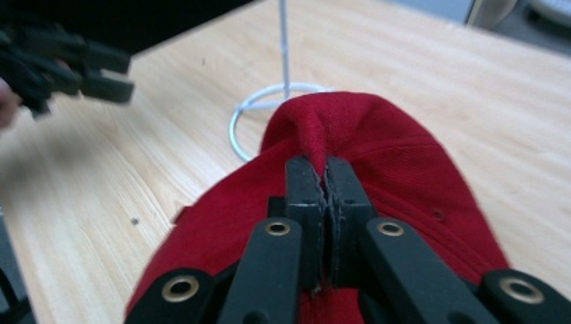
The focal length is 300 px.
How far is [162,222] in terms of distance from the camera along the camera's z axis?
27.0cm

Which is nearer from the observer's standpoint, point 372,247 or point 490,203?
point 372,247

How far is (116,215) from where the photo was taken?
27.8 cm

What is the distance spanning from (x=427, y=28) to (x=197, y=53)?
0.347 metres

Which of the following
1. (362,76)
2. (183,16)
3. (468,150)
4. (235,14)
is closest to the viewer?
(468,150)

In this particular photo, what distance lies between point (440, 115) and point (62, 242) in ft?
1.279

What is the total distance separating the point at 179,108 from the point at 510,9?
1.859 m

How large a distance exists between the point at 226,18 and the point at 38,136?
330 millimetres

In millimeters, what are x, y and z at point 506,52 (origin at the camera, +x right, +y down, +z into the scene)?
(293, -146, 396)

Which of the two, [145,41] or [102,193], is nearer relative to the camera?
[102,193]

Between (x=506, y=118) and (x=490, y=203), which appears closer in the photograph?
(x=490, y=203)

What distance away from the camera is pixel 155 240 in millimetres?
259

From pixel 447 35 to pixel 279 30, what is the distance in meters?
0.249

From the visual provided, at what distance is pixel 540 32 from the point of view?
55.47 inches

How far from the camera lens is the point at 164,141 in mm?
336

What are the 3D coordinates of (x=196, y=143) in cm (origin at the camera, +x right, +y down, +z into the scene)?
(-9.7, -2.1, 33.1)

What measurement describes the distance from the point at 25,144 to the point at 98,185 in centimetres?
12.9

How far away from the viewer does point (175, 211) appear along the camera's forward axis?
276mm

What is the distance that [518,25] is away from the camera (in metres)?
1.466

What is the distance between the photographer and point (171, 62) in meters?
0.442

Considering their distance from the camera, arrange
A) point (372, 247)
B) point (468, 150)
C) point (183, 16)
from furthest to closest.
1. point (183, 16)
2. point (468, 150)
3. point (372, 247)

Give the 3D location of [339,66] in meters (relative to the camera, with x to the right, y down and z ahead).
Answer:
(0.073, -0.128, 0.403)

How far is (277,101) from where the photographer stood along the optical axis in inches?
14.39
